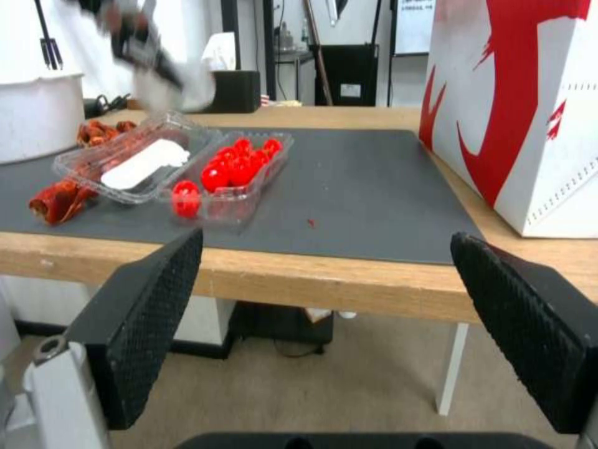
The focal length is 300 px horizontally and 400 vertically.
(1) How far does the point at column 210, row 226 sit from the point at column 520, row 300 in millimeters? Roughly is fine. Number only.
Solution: 259
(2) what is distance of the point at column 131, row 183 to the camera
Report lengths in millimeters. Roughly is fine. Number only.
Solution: 321
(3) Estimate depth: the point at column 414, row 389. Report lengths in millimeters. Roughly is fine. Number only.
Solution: 1066
